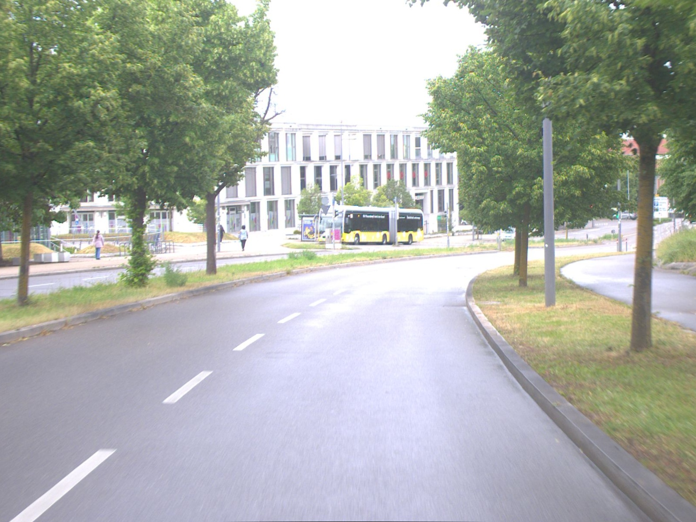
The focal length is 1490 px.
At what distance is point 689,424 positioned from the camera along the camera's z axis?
10759 millimetres

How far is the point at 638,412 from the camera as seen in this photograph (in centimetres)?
1180

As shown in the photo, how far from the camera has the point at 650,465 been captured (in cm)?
899

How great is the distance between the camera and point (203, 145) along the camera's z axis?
35.6 meters

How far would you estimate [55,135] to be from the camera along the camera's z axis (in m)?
25.1

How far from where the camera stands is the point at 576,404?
1213cm

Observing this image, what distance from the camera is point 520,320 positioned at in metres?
23.5

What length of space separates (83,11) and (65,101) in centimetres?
154

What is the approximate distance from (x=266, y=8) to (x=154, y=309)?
949cm

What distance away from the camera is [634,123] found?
1502 cm

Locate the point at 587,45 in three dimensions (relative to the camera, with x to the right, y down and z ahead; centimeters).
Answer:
(232, -207, 1446)

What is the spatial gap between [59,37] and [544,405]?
14.4 meters

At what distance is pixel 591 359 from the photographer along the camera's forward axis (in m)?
15.9

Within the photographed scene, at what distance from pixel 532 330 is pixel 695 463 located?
12460mm

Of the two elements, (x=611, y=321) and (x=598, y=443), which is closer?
(x=598, y=443)

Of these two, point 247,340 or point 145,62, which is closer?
point 247,340

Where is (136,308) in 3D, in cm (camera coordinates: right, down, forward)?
(-396, 89, 2789)

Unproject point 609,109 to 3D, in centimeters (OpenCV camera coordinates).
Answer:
(235, -135, 1341)

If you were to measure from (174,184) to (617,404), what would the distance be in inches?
957

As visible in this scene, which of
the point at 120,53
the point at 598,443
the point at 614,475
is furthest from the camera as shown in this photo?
the point at 120,53

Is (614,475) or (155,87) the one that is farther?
(155,87)

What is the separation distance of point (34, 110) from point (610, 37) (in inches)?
548

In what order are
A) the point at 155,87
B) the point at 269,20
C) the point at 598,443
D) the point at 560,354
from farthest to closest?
1. the point at 269,20
2. the point at 155,87
3. the point at 560,354
4. the point at 598,443
